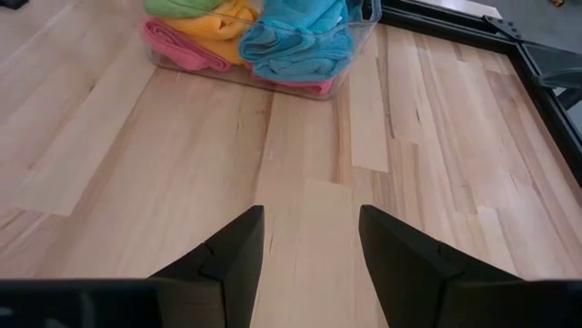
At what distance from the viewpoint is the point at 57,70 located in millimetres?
307

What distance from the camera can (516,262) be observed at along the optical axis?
27.9 cm

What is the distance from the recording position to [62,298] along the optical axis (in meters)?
0.035

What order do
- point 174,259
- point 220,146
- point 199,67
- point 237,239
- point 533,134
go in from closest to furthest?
point 237,239
point 174,259
point 220,146
point 199,67
point 533,134

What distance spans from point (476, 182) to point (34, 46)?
50.9cm

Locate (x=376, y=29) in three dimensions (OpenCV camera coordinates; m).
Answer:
(0.142, -0.221, 0.478)

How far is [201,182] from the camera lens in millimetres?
265

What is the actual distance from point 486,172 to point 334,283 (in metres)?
0.235

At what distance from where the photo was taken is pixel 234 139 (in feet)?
0.981

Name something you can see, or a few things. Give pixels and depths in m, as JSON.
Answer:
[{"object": "wooden table", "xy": [300, 164], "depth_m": 0.297}]

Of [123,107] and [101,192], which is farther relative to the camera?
[123,107]

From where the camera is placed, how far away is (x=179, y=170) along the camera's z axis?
0.268 m

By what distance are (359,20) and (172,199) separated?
269 millimetres

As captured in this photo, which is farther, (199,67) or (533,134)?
(533,134)

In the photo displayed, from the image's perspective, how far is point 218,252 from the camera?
0.225ft

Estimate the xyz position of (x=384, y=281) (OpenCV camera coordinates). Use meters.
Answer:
(0.028, 0.034, 0.087)

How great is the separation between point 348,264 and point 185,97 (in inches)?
9.32

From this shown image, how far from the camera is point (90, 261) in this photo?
212mm
